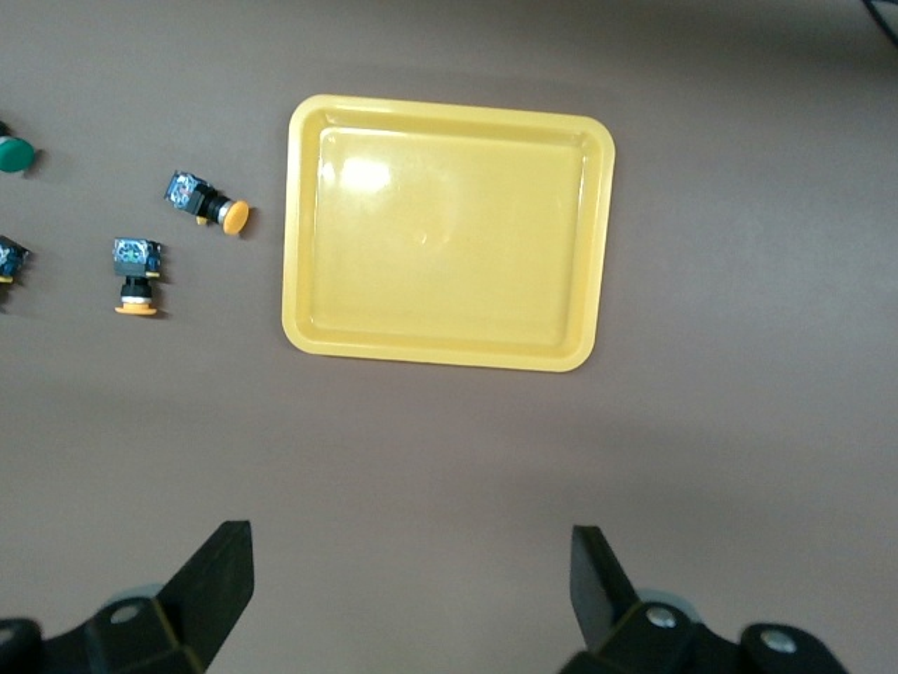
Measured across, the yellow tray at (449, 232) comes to 339 millimetres.
